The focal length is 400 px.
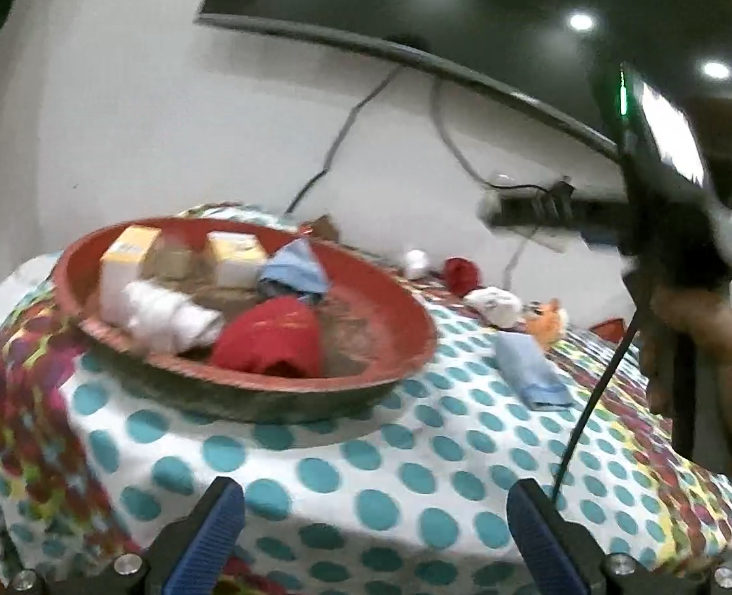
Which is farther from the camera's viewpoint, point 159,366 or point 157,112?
point 157,112

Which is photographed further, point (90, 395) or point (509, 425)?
point (509, 425)

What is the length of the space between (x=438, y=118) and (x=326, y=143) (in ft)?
0.587

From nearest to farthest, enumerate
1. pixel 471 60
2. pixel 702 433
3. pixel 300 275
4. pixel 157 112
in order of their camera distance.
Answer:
pixel 702 433
pixel 300 275
pixel 471 60
pixel 157 112

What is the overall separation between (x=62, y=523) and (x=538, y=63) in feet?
2.448

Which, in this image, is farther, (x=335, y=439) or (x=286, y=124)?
(x=286, y=124)

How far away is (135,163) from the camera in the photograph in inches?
24.25

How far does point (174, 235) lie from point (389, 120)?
381mm

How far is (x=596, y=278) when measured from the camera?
0.669 meters

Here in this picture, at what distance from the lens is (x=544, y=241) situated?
651mm

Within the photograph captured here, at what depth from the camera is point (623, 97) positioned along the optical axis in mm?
164

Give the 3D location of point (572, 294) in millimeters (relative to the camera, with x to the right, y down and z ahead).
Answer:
(382, -17, 684)

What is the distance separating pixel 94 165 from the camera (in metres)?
0.612

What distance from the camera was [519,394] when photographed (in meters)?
0.349

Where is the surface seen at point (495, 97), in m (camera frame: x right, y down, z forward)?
(0.182, -0.298, 0.514)

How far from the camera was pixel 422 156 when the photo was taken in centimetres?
61.5

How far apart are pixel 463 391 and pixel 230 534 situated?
0.874 ft

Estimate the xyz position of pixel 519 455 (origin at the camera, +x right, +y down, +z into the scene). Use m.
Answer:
(0.114, 0.113, 0.263)

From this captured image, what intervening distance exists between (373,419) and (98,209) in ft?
2.295

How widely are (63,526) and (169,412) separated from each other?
7.47 inches

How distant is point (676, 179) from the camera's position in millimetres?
143

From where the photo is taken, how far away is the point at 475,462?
0.242 metres

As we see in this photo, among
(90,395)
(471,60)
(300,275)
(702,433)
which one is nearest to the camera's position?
(702,433)
